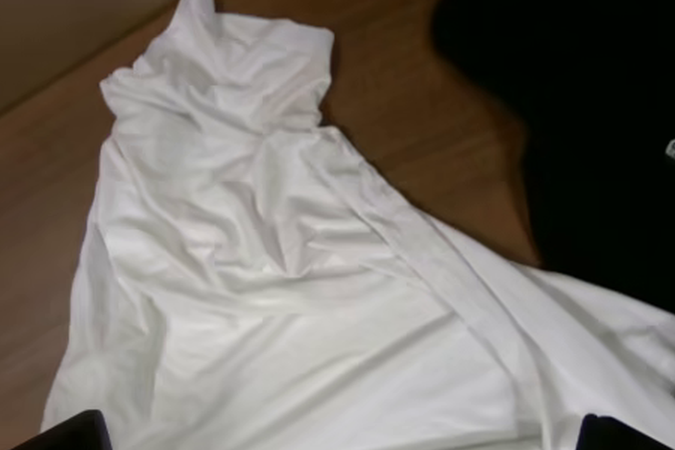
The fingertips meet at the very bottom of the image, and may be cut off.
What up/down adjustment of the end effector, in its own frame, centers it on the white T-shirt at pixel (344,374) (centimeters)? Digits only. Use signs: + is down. 19.4
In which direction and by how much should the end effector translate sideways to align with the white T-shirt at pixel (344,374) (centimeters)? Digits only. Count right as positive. -1.0
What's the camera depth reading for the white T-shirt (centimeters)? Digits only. 42.0
